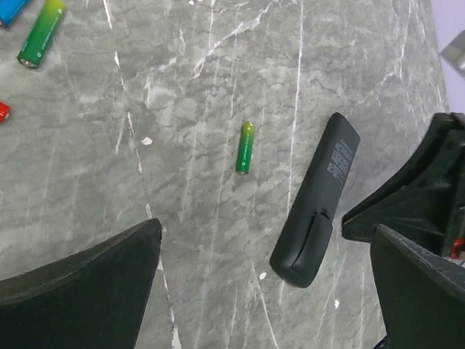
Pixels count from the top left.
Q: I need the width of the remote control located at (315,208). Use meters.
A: 0.041m.
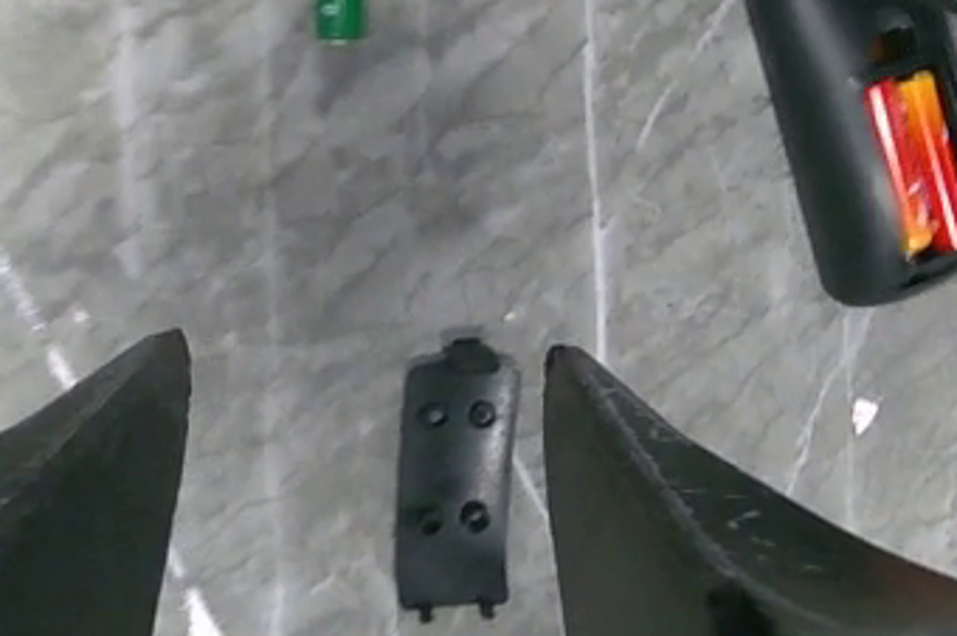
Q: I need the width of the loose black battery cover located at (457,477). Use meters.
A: 0.027m.
